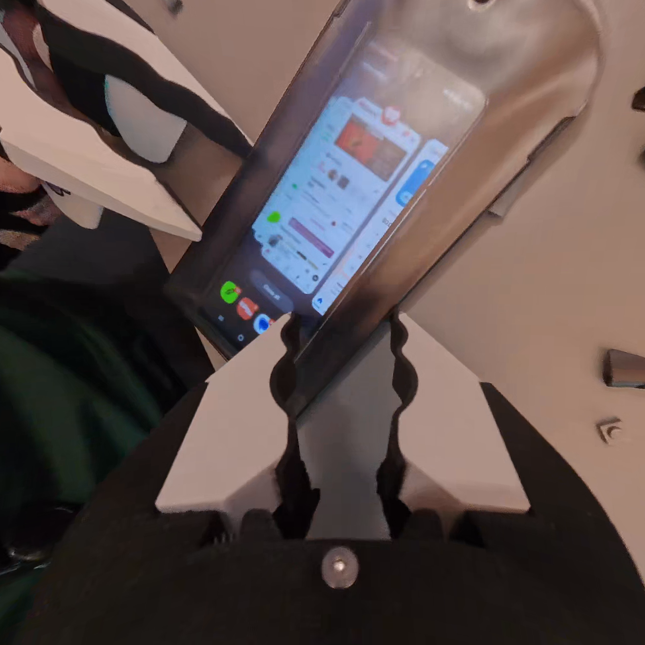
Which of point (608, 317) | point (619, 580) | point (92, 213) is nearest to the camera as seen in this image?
point (619, 580)

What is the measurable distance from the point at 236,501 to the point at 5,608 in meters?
0.18

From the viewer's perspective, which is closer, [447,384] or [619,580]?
[619,580]

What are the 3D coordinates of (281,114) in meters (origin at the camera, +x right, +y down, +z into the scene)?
(-0.019, -0.098, 0.164)

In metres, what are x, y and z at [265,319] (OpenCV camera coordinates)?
(-0.028, 0.000, 0.166)

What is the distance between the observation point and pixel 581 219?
0.13 meters

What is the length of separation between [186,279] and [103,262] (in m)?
0.17

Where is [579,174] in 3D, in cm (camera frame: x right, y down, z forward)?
(10.3, -5.9, 12.7)

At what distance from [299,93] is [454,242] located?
10.1 centimetres

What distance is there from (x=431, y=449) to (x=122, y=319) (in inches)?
10.00

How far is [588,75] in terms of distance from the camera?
0.12 meters

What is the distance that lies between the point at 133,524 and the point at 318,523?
135 millimetres

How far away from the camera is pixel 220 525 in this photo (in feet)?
0.20

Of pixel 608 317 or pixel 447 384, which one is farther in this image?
pixel 608 317

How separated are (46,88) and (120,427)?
0.18 m

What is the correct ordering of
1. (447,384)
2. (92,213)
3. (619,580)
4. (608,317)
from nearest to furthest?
(619,580) < (447,384) < (608,317) < (92,213)

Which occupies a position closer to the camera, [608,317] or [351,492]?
[608,317]

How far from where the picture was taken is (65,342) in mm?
216

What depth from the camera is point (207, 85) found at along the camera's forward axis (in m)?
0.20

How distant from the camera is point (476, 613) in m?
0.04

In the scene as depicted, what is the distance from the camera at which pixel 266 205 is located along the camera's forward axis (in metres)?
0.17

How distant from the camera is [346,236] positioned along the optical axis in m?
0.15

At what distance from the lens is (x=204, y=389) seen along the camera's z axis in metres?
0.09
